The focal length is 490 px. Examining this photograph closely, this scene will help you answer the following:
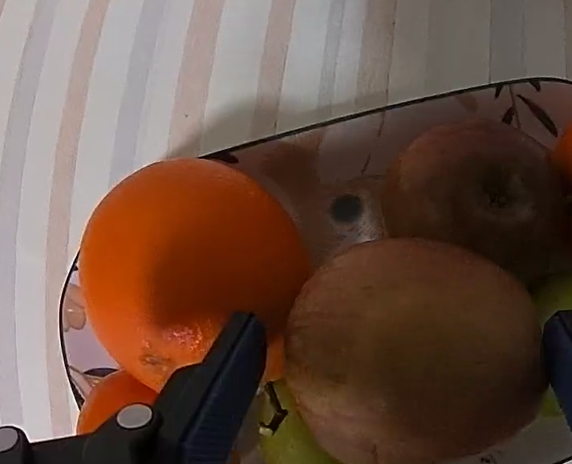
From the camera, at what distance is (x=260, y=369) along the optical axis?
11.1 centimetres

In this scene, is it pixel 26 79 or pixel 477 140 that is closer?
pixel 477 140

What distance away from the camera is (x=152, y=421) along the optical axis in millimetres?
78

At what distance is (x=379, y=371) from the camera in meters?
0.096

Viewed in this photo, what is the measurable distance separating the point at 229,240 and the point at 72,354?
107mm

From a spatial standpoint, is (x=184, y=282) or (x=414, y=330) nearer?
(x=414, y=330)

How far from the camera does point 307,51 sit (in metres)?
0.203

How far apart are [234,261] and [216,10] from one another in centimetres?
13.3

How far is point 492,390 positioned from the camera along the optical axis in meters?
0.092

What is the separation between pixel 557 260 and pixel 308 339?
0.091m

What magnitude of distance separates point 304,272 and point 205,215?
0.034 meters

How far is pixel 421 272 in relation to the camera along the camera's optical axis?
0.338 feet

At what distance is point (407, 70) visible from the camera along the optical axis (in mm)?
197

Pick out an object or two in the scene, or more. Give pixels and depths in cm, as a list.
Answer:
- darker brown apple (479, 196): 13.2 cm

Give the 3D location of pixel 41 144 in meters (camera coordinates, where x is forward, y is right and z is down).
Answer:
(0.224, -0.126, -0.040)

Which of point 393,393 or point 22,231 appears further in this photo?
point 22,231

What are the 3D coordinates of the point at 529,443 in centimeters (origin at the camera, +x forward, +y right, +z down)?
(16.9, 9.3, 8.9)

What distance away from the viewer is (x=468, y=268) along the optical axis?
10.5 cm
